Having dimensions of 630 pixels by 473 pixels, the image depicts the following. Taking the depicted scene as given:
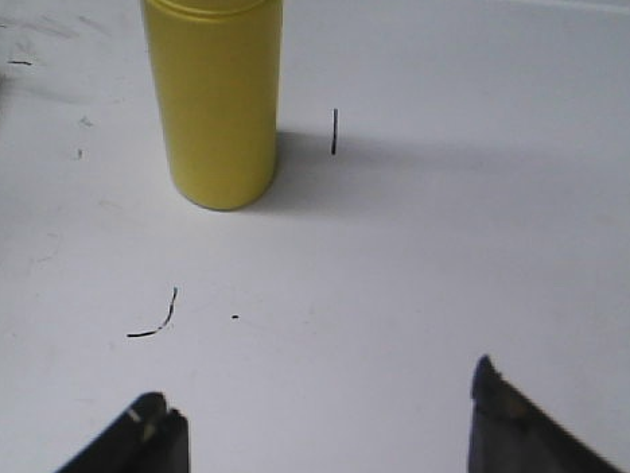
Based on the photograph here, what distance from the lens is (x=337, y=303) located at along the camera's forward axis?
0.370 meters

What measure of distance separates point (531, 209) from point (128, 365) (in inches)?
10.11

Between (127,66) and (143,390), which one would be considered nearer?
(143,390)

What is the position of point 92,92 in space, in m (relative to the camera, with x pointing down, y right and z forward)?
(-0.093, -0.144, 0.433)

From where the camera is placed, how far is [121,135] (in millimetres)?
417

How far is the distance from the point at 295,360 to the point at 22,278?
15.5 centimetres

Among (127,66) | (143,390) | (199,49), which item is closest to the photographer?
(199,49)

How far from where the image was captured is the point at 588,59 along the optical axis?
19.29 inches

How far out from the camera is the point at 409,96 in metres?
0.457

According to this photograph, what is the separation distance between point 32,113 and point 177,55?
6.79 inches

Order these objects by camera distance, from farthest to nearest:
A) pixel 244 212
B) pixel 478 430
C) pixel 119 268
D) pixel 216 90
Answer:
pixel 244 212 > pixel 119 268 > pixel 216 90 > pixel 478 430

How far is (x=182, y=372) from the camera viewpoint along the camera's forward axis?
342 millimetres

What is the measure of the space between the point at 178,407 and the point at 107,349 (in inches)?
1.94

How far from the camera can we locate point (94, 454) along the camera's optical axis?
88mm

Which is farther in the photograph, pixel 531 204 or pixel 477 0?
pixel 477 0

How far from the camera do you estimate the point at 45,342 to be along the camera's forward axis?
1.126 feet

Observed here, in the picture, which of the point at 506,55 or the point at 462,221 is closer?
the point at 462,221

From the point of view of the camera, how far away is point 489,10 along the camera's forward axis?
50.9 cm

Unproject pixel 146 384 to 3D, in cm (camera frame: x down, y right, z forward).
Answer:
(7.6, -8.6, 33.7)

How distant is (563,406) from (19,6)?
0.433 metres

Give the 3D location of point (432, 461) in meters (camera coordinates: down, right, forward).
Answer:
(0.112, 0.059, 0.329)

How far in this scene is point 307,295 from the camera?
0.371 m

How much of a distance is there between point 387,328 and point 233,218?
11.1cm
